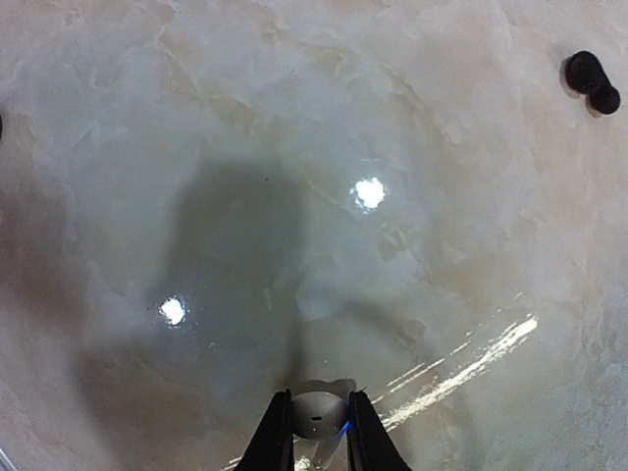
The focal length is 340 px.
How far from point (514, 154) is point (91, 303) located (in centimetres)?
15.2

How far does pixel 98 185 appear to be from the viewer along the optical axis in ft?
0.31

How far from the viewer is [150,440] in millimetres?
99

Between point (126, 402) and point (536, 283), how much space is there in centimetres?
15.3

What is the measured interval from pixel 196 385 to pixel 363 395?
0.177 ft

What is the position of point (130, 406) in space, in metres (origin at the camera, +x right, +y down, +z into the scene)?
(-0.067, 0.063, 0.098)

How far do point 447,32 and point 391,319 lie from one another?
0.10 meters

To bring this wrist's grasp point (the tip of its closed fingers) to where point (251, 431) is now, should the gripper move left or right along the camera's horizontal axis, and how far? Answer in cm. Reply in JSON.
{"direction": "left", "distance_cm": 2.3}

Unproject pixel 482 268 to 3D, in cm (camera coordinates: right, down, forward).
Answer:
(5.3, 1.1, 9.8)

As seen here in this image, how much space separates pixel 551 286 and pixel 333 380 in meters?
0.08

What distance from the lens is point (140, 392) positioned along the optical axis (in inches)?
3.84

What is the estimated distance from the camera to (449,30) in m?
0.09

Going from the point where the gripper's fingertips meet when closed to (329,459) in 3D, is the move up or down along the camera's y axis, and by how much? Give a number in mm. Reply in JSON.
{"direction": "down", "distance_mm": 28}

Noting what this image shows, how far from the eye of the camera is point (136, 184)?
9.4 centimetres

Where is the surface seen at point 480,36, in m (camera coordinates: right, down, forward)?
(0.058, -0.069, 0.093)

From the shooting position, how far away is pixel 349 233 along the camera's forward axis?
96mm

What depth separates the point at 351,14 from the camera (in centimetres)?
9.2

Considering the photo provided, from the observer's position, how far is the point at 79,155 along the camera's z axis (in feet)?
0.30

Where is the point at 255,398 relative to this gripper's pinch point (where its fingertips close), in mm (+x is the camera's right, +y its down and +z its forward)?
(-21, 1, 5)

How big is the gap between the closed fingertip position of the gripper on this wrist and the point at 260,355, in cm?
2.4

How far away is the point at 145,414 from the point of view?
98 millimetres

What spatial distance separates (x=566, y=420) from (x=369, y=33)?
0.574 feet
